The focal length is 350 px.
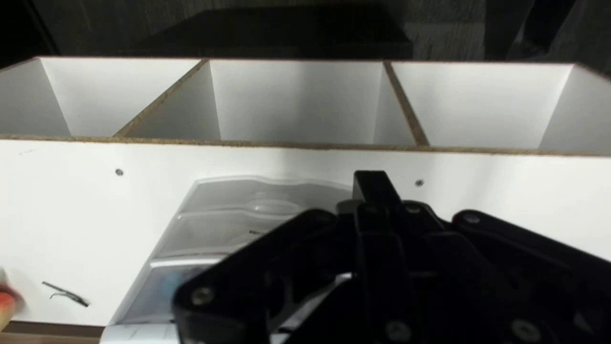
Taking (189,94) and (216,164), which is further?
(189,94)

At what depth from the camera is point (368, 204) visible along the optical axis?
0.425 ft

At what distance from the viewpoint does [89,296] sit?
0.47 m

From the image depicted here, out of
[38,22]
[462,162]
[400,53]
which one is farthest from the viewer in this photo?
[38,22]

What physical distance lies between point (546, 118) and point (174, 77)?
651 mm

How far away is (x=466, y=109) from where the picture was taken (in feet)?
1.99

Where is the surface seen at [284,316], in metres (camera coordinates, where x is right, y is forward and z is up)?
(-0.007, 0.105, -0.043)

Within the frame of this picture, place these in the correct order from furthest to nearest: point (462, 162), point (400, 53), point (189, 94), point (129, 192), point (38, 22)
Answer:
1. point (38, 22)
2. point (400, 53)
3. point (189, 94)
4. point (129, 192)
5. point (462, 162)

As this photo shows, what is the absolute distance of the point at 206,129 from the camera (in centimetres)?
58.1

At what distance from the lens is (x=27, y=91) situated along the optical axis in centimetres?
59.8

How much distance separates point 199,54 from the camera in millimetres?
653

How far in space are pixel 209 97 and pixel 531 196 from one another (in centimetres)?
48.2

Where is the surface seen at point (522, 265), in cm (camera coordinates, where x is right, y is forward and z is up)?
(6.5, 10.5, -2.8)

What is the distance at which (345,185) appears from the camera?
1.127 ft

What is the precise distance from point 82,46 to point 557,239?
4.331 ft

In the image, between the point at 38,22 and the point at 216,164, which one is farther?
the point at 38,22

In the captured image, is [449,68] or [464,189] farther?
[449,68]

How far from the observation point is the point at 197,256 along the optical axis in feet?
0.84

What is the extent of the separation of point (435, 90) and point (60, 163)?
542 mm

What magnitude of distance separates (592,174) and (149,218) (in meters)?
0.45

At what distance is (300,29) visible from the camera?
29.61 inches

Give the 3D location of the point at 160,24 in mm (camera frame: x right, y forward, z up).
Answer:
(-444, 1063, 453)

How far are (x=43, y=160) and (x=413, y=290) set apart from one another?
16.23 inches
